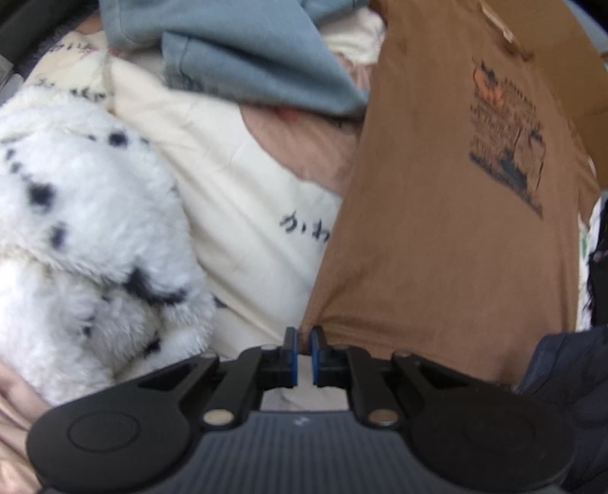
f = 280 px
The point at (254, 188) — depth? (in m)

~0.218 m

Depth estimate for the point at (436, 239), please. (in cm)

~19.6 cm

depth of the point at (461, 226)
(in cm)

~19.9 cm

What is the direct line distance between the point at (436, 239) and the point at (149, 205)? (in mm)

~194 mm

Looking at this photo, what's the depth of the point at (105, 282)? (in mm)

~106 mm

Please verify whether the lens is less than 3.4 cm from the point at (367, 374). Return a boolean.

false

